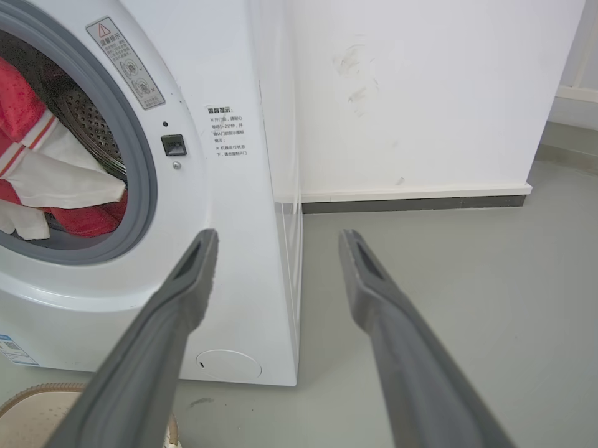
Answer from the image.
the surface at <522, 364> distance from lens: 584 mm
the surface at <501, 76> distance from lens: 769 mm
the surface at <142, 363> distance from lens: 62 mm
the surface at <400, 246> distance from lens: 876 mm
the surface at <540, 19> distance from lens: 693 mm
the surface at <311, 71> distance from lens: 782 mm
